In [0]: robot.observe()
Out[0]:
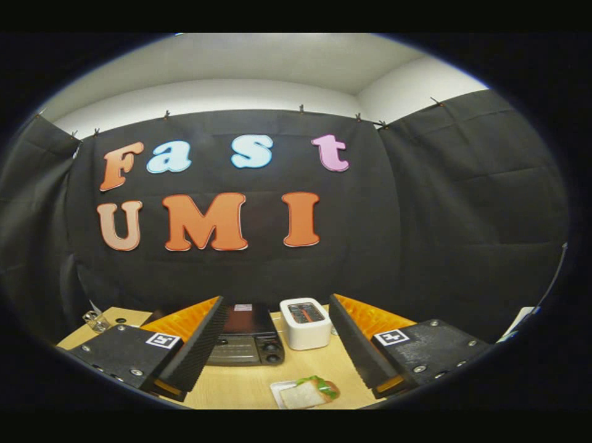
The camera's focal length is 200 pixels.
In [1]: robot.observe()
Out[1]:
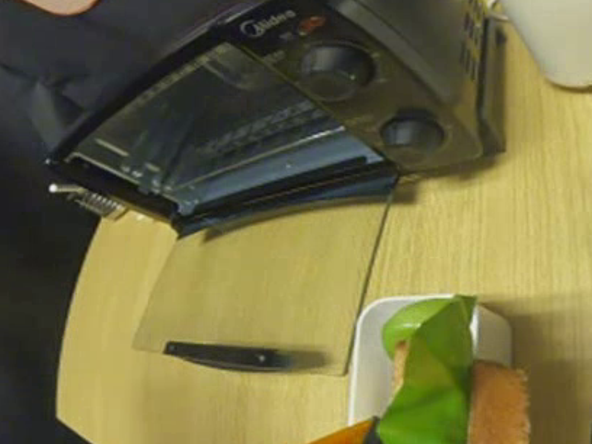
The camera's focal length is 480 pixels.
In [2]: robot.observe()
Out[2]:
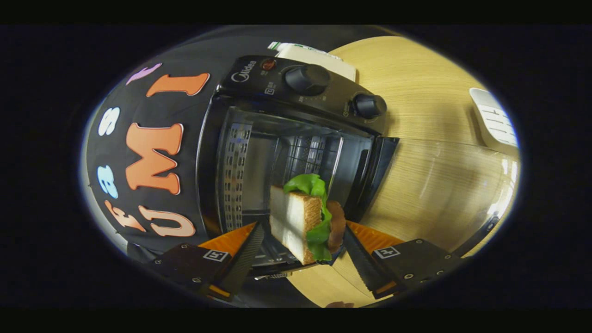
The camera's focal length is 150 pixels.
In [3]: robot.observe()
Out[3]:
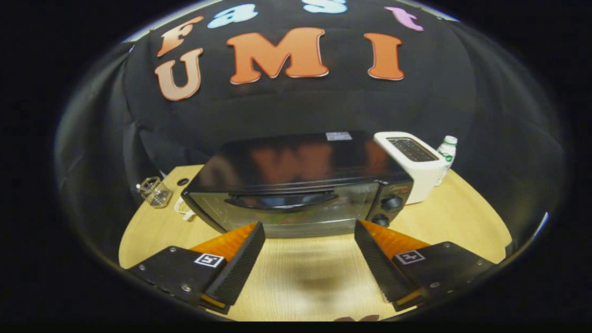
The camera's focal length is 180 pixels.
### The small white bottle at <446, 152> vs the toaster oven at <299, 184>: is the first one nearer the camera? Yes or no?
No.

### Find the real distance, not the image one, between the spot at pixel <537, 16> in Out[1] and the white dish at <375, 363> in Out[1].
25.1 cm.

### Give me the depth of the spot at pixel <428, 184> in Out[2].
12.1 cm.

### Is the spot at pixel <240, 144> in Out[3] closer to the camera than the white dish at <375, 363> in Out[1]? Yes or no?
No.

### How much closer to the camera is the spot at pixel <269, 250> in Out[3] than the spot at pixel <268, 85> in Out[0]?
72.4 cm.

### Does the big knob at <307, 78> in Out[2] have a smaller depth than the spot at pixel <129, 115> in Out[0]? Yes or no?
Yes.

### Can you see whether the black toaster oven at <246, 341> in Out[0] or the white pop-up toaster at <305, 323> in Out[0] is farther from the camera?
The white pop-up toaster.

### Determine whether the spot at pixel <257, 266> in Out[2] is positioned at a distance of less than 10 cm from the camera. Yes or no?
No.

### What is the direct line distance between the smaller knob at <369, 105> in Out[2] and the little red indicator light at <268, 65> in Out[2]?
10.5 cm.

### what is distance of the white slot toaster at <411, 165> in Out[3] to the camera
30.6 cm.

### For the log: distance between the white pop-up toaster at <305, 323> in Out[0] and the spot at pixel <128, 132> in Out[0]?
133.5 cm.

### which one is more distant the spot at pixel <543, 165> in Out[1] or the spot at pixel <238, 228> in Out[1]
The spot at pixel <238, 228> in Out[1].

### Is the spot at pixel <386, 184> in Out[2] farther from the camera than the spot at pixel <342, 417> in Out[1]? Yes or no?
No.

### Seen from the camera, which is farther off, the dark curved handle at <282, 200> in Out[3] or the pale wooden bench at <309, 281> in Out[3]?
The pale wooden bench.

